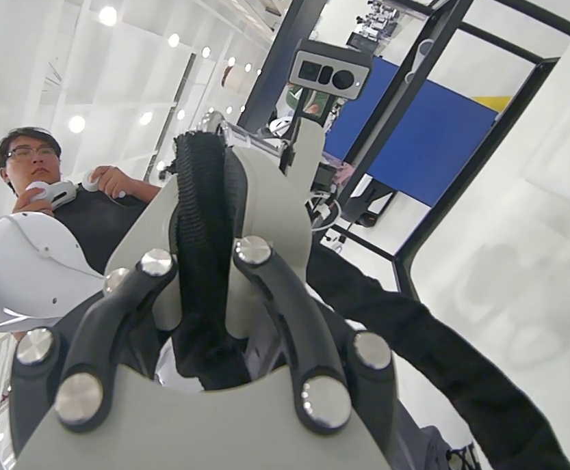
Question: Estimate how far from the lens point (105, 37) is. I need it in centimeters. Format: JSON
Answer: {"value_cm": 332.7}

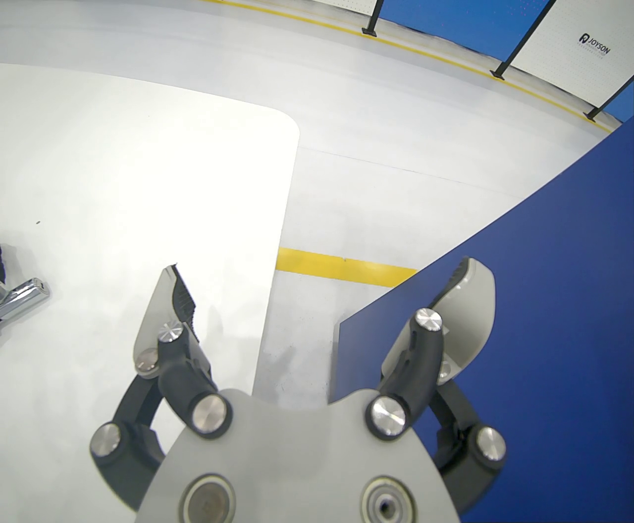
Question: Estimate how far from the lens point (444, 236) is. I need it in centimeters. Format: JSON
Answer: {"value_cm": 116.2}

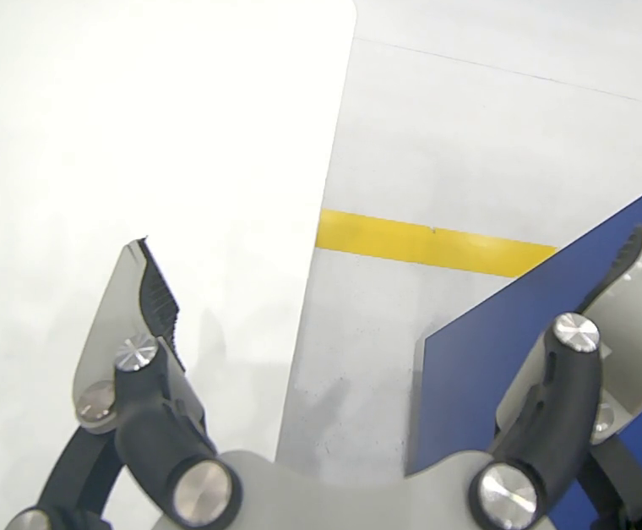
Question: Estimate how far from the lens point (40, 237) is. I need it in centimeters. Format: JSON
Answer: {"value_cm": 22.7}

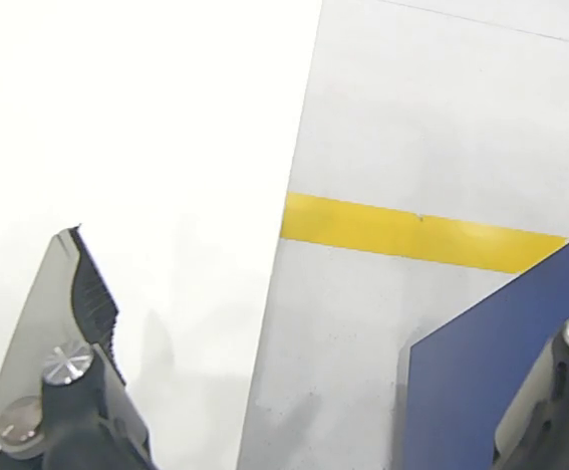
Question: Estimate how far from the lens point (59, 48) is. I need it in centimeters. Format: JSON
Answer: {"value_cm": 27.3}

